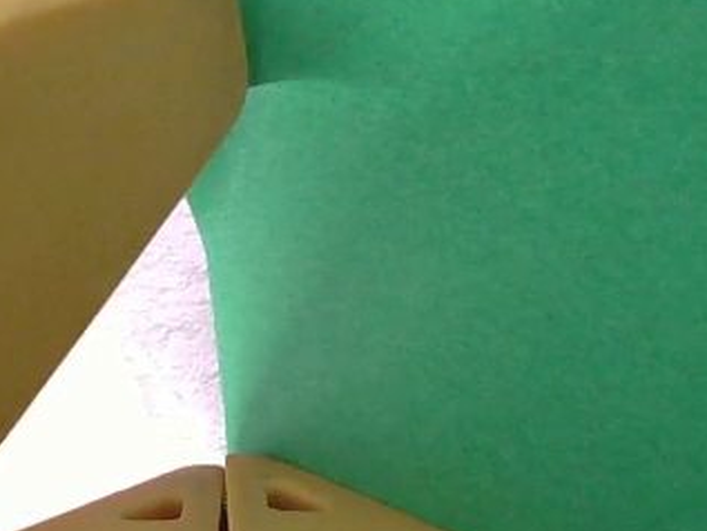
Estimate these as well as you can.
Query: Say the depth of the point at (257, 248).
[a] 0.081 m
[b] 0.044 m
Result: [a] 0.081 m
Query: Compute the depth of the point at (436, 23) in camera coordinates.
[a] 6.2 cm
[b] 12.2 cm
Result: [a] 6.2 cm
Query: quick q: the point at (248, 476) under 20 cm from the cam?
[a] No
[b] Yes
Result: [b] Yes
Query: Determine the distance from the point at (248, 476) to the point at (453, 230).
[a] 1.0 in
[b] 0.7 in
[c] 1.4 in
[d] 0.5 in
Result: [c] 1.4 in
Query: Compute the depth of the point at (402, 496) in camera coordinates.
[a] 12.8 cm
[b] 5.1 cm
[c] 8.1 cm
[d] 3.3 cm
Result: [c] 8.1 cm
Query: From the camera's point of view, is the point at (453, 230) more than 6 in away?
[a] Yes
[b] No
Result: [b] No
